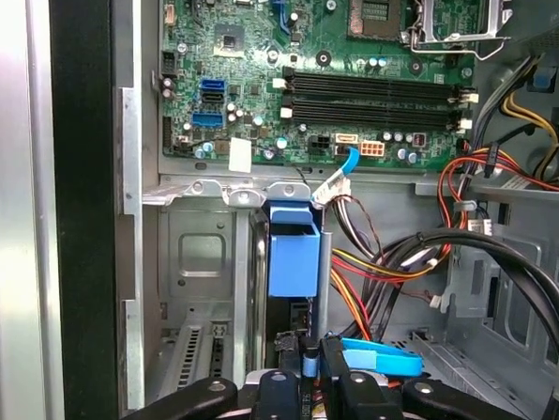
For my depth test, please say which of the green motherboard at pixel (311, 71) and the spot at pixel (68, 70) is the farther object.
The green motherboard at pixel (311, 71).

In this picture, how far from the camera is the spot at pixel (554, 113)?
32.5 cm.

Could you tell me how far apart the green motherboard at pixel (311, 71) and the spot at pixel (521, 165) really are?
20.7 cm.

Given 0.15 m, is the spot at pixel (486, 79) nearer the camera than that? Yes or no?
No.

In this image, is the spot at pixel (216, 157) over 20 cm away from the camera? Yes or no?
Yes.

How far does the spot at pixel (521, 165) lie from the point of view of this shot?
32.8 cm.

